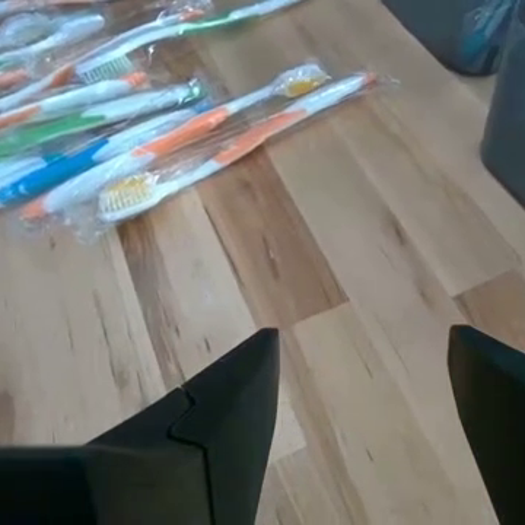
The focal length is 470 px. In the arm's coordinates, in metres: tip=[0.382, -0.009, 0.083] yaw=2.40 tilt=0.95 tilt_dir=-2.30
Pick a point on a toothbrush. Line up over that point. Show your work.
Toothbrush: pixel (137, 194)
Spot straight below the gripper: (357, 439)
Error right in the image ≈ -0.108 m
Error up in the image ≈ 0.117 m
Image right, in the arm's axes = (cos(yaw), sin(yaw)) = (cos(2.40), sin(2.40)) = (-0.737, 0.675)
Image up, in the arm's axes = (-sin(yaw), cos(yaw)) = (-0.675, -0.737)
Move = error right × image right + error up × image up = -0.108 × (-0.737, 0.675) + 0.117 × (-0.675, -0.737) = (0.001, -0.159) m
New position = tip + move = (0.382, -0.009) + (0.001, -0.159) = (0.383, -0.168) m
Distance to move = √(0.001² + (-0.159)²) = 0.159 m
Lined up before the move (within 0.02 m)? 0.159 ≥ 0.02, so no
